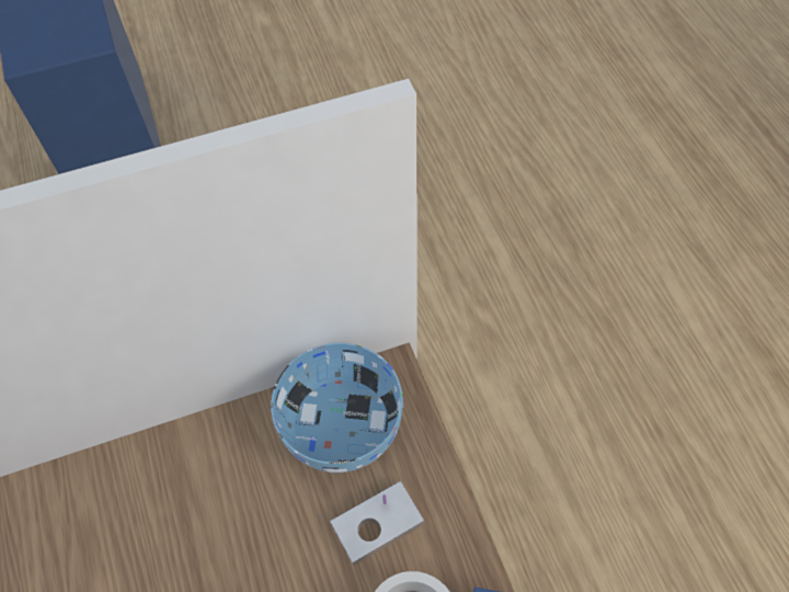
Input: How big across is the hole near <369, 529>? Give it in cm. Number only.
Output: 3
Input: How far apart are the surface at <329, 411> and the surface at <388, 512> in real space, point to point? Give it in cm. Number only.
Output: 15
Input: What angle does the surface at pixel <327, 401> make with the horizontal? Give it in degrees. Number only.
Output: 0
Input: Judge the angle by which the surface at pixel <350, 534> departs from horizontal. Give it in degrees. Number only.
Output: 0
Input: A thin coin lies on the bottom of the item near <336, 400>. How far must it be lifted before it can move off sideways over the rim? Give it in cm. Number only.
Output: 7
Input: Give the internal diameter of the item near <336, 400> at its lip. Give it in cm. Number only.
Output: 15
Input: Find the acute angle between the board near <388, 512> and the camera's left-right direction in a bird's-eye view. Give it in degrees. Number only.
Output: 30
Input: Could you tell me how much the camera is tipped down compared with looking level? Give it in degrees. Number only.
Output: 58
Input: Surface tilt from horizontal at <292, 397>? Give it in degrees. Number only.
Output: 67
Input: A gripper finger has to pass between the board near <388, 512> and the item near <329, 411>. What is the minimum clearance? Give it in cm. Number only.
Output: 4
